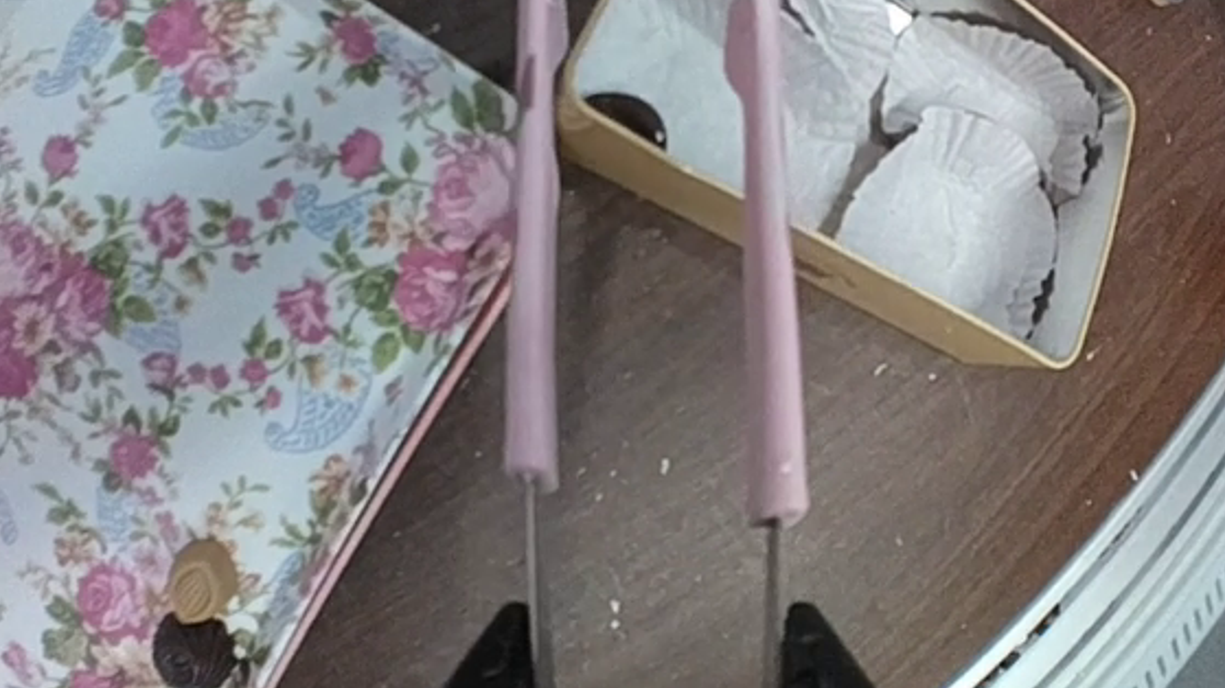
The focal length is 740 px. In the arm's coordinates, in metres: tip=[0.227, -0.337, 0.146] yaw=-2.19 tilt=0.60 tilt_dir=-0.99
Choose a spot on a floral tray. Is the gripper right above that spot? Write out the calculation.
Floral tray: pixel (220, 191)
Going straight down, the gripper lands at: (552, 477)
Error right in the picture ≈ -0.108 m
Error up in the picture ≈ 0.085 m
Picture right, in the arm's axes = (cos(yaw), sin(yaw)) = (cos(-2.19), sin(-2.19)) = (-0.580, -0.814)
Picture up, in the arm's axes = (-sin(yaw), cos(yaw)) = (0.814, -0.580)
Move = error right × picture right + error up × picture up = -0.108 × (-0.580, -0.814) + 0.085 × (0.814, -0.580) = (0.132, 0.039) m
Goal = tip + move = (0.227, -0.337) + (0.132, 0.039) = (0.359, -0.298) m
Length of the move = √(0.132² + 0.039²) = 0.138 m
Lined up (within 0.02 m)? 0.138 ≥ 0.02, so no
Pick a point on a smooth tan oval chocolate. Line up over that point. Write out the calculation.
Smooth tan oval chocolate: pixel (204, 572)
Going straight down, the gripper lands at: (552, 477)
Error right in the picture ≈ -0.108 m
Error up in the picture ≈ -0.030 m
Picture right, in the arm's axes = (cos(yaw), sin(yaw)) = (cos(-2.19), sin(-2.19)) = (-0.580, -0.814)
Picture up, in the arm's axes = (-sin(yaw), cos(yaw)) = (0.814, -0.580)
Move = error right × picture right + error up × picture up = -0.108 × (-0.580, -0.814) + (-0.030) × (0.814, -0.580) = (0.038, 0.105) m
Goal = tip + move = (0.227, -0.337) + (0.038, 0.105) = (0.265, -0.232) m
Length of the move = √(0.038² + 0.105²) = 0.112 m
Lined up before moving (within 0.02 m)? 0.112 ≥ 0.02, so no
